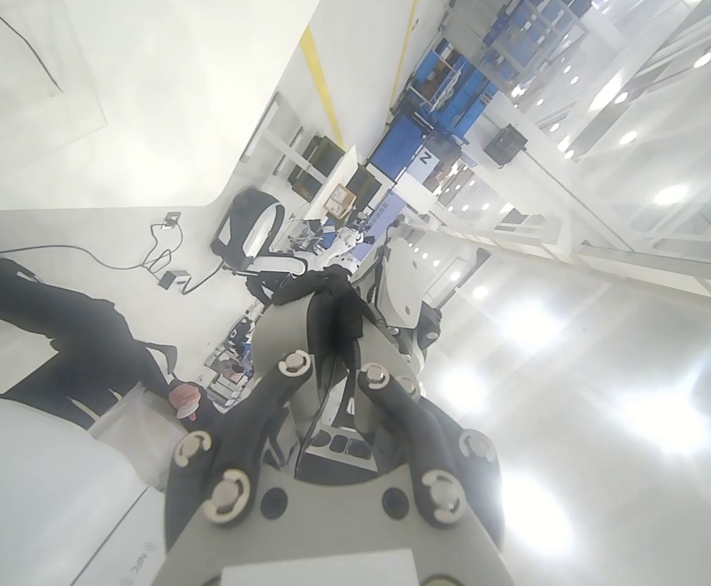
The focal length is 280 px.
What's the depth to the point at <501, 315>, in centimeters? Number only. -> 573.7
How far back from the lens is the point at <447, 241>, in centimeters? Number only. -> 724.5
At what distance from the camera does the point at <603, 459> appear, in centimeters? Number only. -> 394.7
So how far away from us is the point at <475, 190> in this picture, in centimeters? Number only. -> 662.1
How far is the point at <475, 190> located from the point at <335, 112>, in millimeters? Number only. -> 4781
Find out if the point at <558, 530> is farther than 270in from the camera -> no
